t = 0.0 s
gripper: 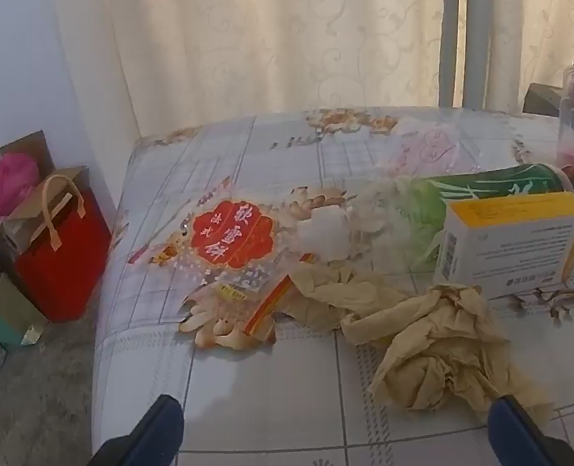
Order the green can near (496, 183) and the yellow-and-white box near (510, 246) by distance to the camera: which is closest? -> The yellow-and-white box is nearer the lens.
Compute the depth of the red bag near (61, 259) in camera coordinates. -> It's 96.7 cm away.
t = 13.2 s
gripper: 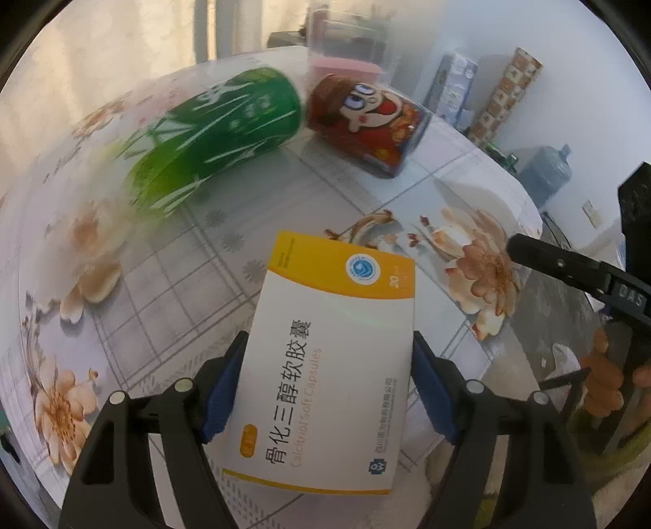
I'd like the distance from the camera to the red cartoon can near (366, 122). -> The camera is 15.9 cm from the red cartoon can near (366, 122).
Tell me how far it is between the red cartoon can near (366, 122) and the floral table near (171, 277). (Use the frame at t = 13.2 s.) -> The distance is about 16.9 cm.
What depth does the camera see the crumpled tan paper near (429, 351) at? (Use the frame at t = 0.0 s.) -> It's roughly 18.9 cm from the lens.
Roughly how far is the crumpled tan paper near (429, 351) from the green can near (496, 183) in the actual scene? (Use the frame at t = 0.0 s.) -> Estimated: 14.7 cm.
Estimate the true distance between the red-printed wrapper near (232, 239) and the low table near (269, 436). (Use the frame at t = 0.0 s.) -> Somewhere around 16.1 cm.
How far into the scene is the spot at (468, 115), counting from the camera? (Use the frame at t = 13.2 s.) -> Its depth is about 112.0 cm.
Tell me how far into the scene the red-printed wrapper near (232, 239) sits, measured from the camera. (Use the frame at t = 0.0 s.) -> Somewhere near 30.1 cm.
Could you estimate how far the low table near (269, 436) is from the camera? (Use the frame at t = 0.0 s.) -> I'd estimate 18.4 cm.
